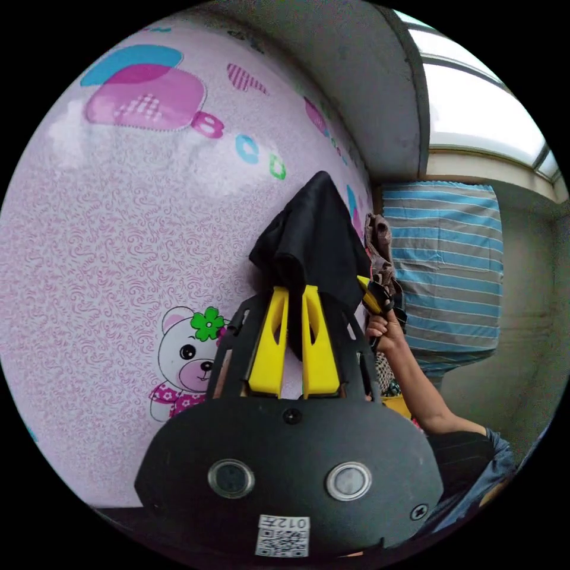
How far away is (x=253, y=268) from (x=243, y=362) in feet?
0.428

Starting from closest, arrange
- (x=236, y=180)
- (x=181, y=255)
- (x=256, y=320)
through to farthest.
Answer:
(x=256, y=320) → (x=181, y=255) → (x=236, y=180)

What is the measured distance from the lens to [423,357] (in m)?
0.913

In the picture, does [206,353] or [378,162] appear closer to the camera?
[206,353]

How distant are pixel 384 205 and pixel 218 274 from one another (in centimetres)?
120.4

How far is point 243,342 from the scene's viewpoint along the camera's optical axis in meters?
0.078

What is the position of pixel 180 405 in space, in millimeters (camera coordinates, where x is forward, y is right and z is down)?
(114, -101, 109)

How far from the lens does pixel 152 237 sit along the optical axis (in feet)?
0.327

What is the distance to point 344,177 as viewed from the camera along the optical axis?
46.9 cm

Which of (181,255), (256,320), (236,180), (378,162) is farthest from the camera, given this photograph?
(378,162)

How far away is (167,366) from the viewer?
0.363 ft

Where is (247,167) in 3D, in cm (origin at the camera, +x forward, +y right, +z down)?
(16.8, -4.9, -14.6)

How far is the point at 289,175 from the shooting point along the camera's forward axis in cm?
23.4

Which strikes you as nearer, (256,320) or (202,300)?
(256,320)

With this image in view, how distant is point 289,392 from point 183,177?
32.4 cm

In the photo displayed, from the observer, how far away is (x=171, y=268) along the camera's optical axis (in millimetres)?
115

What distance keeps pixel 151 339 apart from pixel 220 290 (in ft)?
0.253

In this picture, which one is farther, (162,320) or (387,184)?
(387,184)

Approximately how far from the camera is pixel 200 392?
13.1 centimetres

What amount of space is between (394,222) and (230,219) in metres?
1.121

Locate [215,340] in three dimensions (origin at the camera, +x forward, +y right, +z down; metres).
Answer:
(0.149, -0.070, 0.050)

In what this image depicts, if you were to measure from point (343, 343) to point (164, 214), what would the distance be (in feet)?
0.511

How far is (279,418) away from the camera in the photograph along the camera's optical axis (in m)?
0.046
